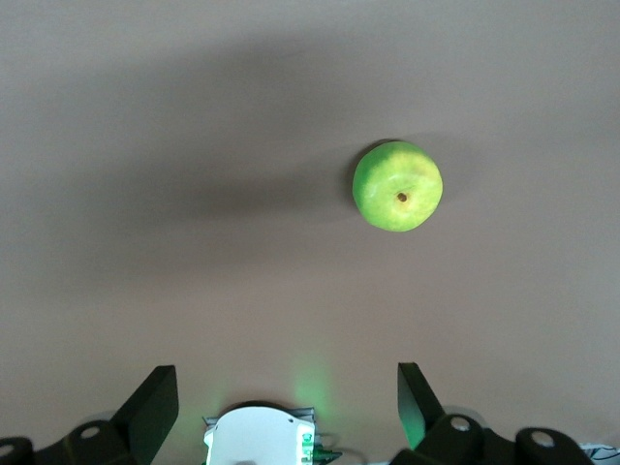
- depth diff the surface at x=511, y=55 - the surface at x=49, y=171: -5.6 centimeters
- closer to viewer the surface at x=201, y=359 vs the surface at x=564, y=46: The surface at x=564, y=46
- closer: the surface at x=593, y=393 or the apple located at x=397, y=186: The apple located at x=397, y=186
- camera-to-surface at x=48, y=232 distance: 41.7 centimeters
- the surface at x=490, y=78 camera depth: 33.2 centimeters
